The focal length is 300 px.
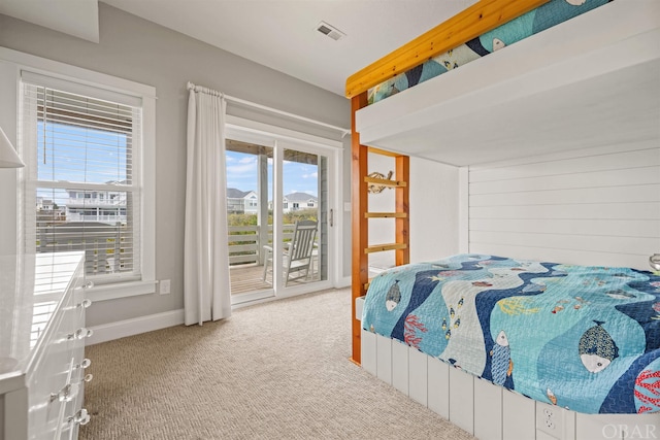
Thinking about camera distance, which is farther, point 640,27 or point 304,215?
point 304,215

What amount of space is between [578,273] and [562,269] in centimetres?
15

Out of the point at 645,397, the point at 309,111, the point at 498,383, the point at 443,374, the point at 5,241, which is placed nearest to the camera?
the point at 645,397

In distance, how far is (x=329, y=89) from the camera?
12.6 feet

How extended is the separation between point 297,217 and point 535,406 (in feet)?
9.52

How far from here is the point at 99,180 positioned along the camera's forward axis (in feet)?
7.71

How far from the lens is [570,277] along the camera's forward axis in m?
1.56

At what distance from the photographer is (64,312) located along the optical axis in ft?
2.71

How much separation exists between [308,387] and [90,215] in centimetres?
206

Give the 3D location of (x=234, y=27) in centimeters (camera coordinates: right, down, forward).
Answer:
(-81, -165, 260)

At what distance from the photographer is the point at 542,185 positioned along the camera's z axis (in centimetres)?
230

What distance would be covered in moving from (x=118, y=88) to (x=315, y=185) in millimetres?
2191

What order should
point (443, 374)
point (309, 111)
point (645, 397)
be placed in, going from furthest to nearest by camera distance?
point (309, 111)
point (443, 374)
point (645, 397)

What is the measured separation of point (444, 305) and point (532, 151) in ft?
4.98

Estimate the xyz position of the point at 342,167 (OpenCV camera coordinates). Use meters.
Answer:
(0.17, -0.70, 4.05)

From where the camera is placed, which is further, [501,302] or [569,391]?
[501,302]

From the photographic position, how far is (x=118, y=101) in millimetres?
2398

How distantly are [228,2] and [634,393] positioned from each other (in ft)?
10.00

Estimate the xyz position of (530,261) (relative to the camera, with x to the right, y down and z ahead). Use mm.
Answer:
(1442, 297, 2191)

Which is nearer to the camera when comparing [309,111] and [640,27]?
[640,27]

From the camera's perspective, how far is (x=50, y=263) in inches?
48.6

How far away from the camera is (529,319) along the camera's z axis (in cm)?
109

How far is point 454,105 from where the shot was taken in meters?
1.35
